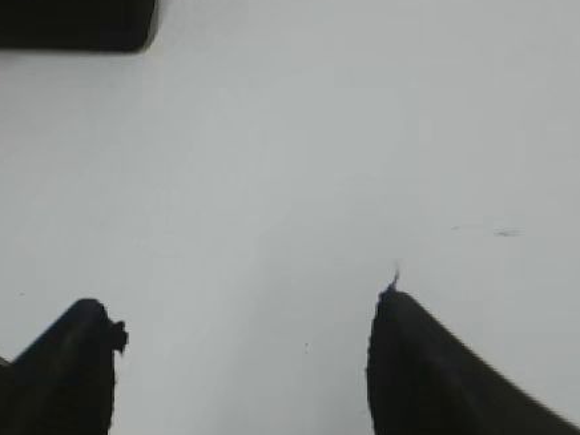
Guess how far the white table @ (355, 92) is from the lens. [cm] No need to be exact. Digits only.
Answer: 45
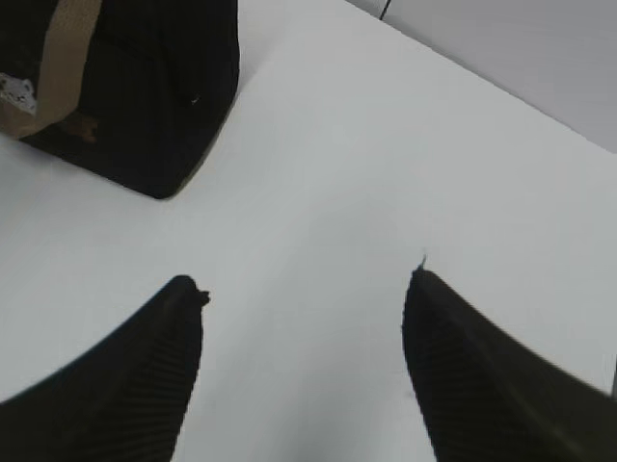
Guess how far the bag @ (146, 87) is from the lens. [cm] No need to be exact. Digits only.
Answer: 36
